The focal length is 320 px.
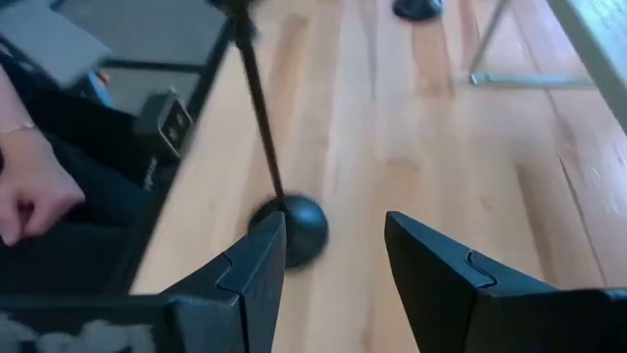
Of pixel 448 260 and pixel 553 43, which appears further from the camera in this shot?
pixel 553 43

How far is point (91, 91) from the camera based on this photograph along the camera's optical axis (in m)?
0.651

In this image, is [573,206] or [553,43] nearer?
[573,206]

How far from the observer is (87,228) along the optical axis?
421mm

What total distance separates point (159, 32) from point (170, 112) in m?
1.773

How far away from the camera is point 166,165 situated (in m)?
0.304

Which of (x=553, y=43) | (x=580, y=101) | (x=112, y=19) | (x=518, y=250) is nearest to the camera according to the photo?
(x=518, y=250)

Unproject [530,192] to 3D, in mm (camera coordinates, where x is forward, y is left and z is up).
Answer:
(287, -198, -17)

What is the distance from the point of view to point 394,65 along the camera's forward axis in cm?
38.3

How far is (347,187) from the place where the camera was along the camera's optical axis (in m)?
0.296

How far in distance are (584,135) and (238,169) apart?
1.142ft

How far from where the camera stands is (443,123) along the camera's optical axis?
333mm

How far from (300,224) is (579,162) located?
27.4 cm

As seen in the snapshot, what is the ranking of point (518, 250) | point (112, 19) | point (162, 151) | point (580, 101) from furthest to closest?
point (112, 19)
point (580, 101)
point (162, 151)
point (518, 250)

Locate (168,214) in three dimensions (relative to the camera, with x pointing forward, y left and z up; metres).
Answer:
(0.286, 0.129, -0.036)

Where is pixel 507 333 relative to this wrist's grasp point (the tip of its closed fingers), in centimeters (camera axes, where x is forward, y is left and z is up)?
(-5.8, -2.1, -0.7)

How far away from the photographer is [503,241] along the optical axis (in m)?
0.264

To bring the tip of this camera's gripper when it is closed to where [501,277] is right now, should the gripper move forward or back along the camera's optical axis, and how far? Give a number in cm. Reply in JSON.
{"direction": "back", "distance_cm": 4.6}

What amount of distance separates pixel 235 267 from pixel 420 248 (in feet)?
0.147

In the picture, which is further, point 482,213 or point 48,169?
point 48,169

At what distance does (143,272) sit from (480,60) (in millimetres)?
395

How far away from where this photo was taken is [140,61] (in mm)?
1657

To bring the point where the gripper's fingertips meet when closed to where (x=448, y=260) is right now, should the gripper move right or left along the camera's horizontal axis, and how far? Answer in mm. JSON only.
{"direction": "right", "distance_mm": 20}

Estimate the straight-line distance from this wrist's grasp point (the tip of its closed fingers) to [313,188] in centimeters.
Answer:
18.7

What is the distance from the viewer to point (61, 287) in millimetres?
361

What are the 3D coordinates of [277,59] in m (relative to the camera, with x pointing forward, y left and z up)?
(0.394, 0.043, 0.142)
